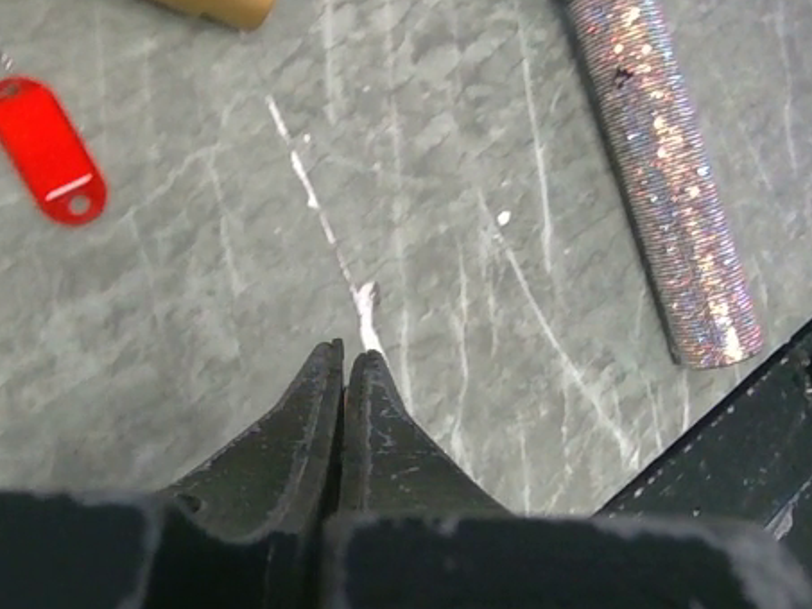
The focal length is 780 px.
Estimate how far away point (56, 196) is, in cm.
23.7
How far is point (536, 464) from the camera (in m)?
0.324
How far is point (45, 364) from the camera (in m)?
0.230
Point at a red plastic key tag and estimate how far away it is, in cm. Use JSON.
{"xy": [45, 149], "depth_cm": 23.6}
